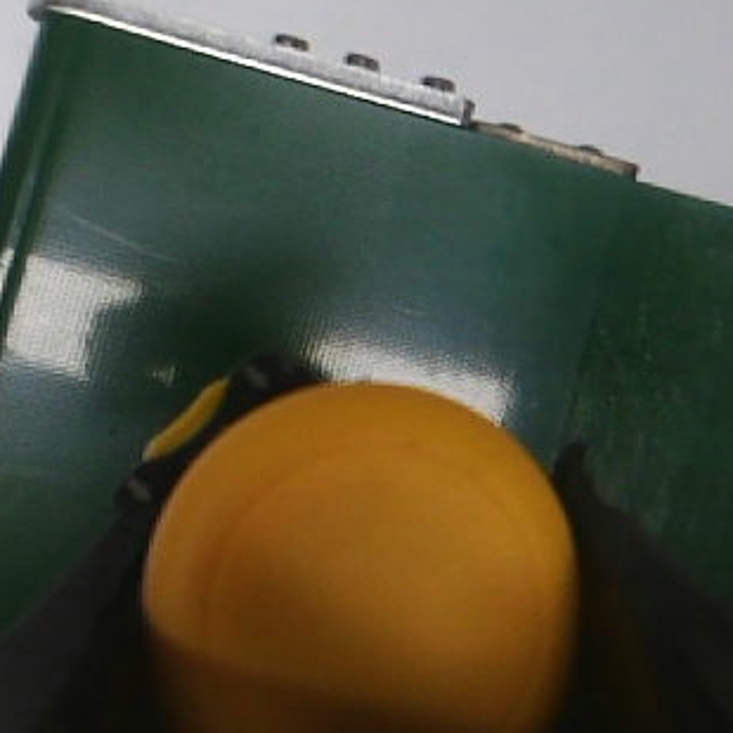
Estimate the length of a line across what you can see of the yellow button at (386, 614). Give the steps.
Real span ≈ 3.9 cm
Edges: (147, 614), (573, 614)
Span in pixels = 573 - 147 = 426 px
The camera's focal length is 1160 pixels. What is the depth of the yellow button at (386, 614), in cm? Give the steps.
Distance = focal length * real span / span in pixels = 1160 * 3.9 / 426 = 10.6 cm
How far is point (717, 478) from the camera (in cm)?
21.5
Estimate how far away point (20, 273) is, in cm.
20.4
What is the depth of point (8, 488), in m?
0.20
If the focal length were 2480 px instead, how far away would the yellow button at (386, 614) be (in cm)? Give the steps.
Distance = focal length * real span / span in pixels = 2480 * 3.9 / 426 = 22.7 cm
